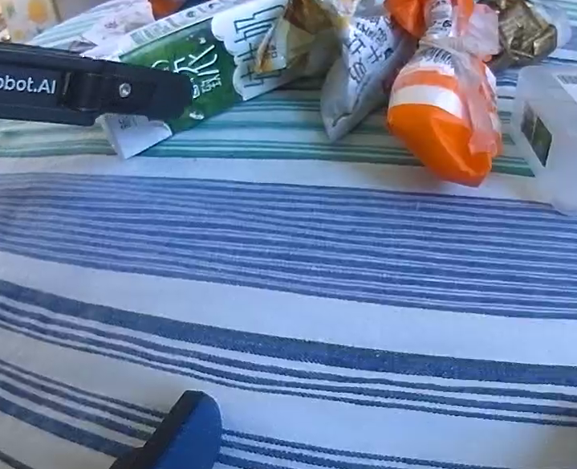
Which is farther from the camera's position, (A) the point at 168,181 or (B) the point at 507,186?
(A) the point at 168,181

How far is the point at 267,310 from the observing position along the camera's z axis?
0.455 feet

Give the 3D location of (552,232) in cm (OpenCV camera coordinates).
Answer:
(8.2, -0.1, 13.9)

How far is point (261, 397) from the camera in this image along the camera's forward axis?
0.119m

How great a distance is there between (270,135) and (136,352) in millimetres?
108

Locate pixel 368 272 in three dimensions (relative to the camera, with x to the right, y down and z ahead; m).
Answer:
(0.023, 0.011, 0.142)

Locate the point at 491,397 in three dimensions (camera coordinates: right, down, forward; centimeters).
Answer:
(4.7, 3.9, 10.5)

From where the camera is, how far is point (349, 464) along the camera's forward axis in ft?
0.336

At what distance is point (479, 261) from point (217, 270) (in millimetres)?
80

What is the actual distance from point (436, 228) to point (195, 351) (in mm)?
82

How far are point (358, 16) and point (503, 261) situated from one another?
11.0cm

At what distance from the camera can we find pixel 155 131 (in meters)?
0.213

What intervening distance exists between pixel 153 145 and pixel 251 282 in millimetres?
103

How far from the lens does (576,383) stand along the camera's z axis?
10.2 centimetres

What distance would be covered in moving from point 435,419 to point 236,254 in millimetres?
82

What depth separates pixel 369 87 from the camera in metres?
0.183

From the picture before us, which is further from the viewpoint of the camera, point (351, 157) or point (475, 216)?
point (351, 157)

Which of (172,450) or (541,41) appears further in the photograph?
(541,41)

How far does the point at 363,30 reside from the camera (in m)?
0.177

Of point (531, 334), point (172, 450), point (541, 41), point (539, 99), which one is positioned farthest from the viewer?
point (541, 41)

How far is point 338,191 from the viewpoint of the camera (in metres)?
0.171

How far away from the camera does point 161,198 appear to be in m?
0.187

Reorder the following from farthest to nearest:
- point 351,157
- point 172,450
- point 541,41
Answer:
point 541,41, point 351,157, point 172,450
